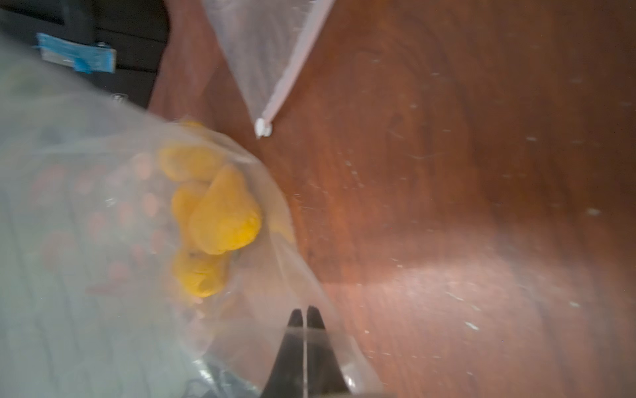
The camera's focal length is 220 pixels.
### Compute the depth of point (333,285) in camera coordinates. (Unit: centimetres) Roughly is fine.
20 centimetres

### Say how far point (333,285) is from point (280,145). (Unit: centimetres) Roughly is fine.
13 centimetres

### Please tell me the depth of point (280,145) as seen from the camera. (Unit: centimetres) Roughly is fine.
21 centimetres

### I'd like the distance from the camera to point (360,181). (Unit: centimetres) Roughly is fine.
16 centimetres

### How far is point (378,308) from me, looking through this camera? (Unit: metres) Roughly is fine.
0.17 metres

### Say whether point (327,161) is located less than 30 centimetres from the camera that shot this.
yes

